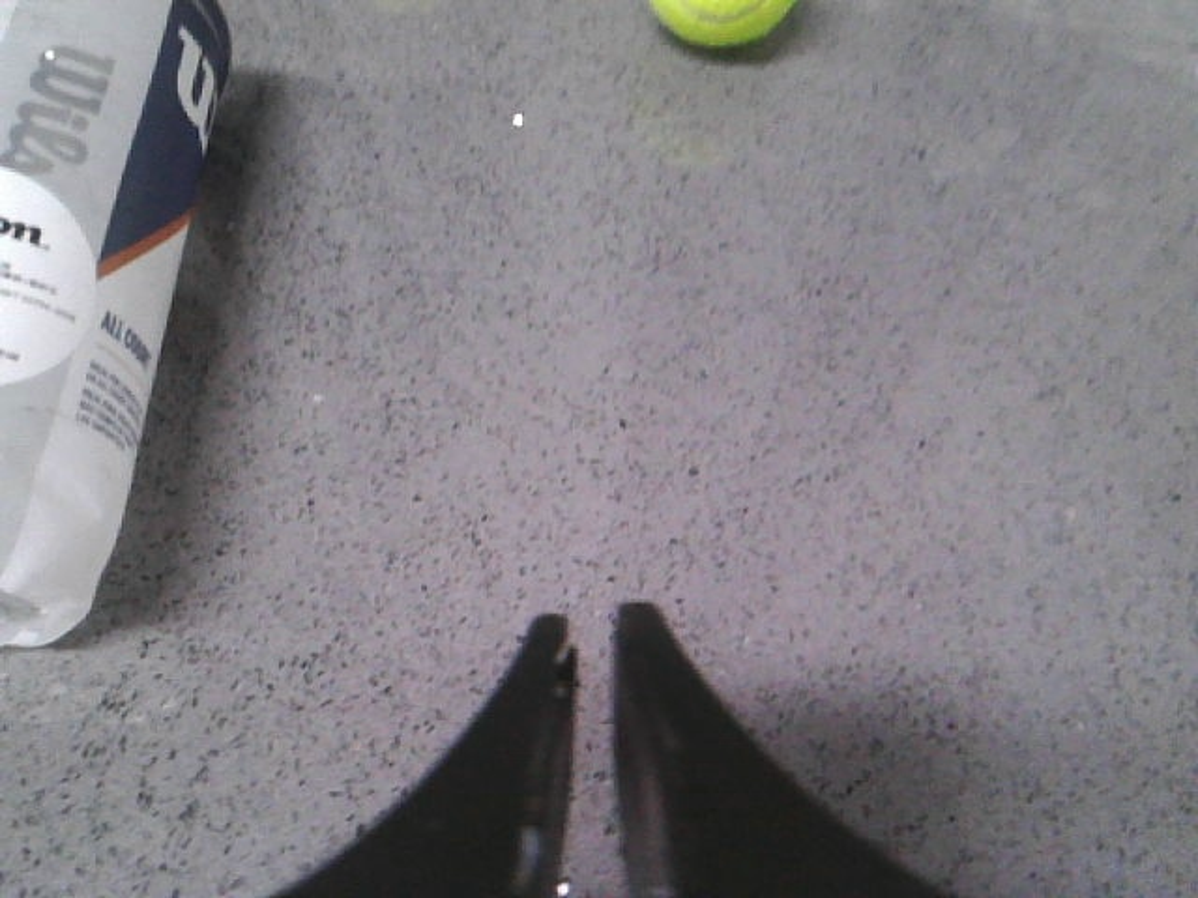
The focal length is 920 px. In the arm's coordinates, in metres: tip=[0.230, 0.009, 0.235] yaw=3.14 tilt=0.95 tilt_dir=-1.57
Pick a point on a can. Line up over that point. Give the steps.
Can: pixel (115, 83)
Spot straight below the gripper: (622, 858)
Offset right in the picture ≈ -0.139 m
Offset up in the picture ≈ 0.194 m
Picture right, in the arm's axes = (cos(yaw), sin(yaw)) = (cos(3.14), sin(3.14)) = (-1.000, 0.002)
Picture up, in the arm's axes = (-sin(yaw), cos(yaw)) = (-0.002, -1.000)
Move = offset right × picture right + offset up × picture up = -0.139 × (-1.000, 0.002) + 0.194 × (-0.002, -1.000) = (0.139, -0.194) m
Target = tip + move = (0.230, 0.009) + (0.139, -0.194) = (0.369, -0.185) m
Length of the move = √(0.139² + (-0.194)²) = 0.239 m
Lined up to begin with (within 0.02 m)? 0.239 ≥ 0.02, so no
